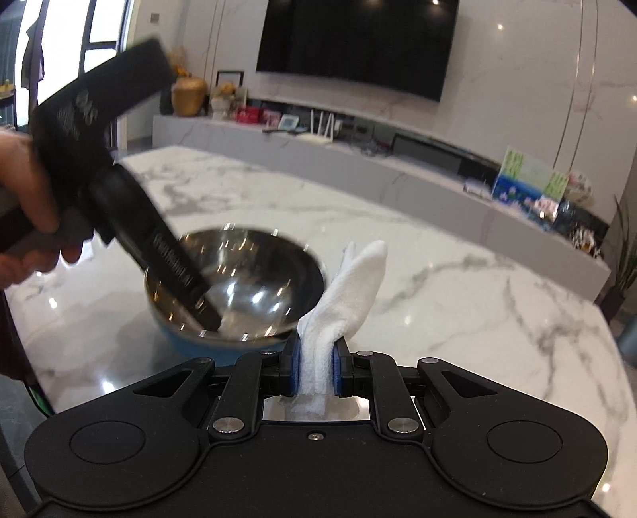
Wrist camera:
Operator: Between the point at [311, 16] and the point at [99, 251], which is further from where the shot was taken? Answer in a sentence.
Robot: The point at [311, 16] is further away.
Operator: How far into the scene is the point at [484, 124], counting from the camera? Answer in a sentence.
Robot: It's 1.26 m away.
Operator: Tell me the distance from the viewpoint to the point at [347, 16]. Tell me briefly.
Robot: Close to 1.24 m.
Operator: Tell me how far into the scene the point at [528, 106] sits, measured from the camera. Tell me briefly.
Robot: Maybe 1.08 m.
Operator: How far off is the point at [344, 179] from whoever took this picture? Tell me briefly.
Robot: Roughly 1.54 m.
Operator: How far away does the point at [558, 367] sit from the point where this was shot? Answer in a sentence.
Robot: Its depth is about 0.26 m.
Operator: Can you estimate how far the point at [344, 179] is from the point at [311, 16]? Tell me briefly.
Robot: Approximately 1.08 m.
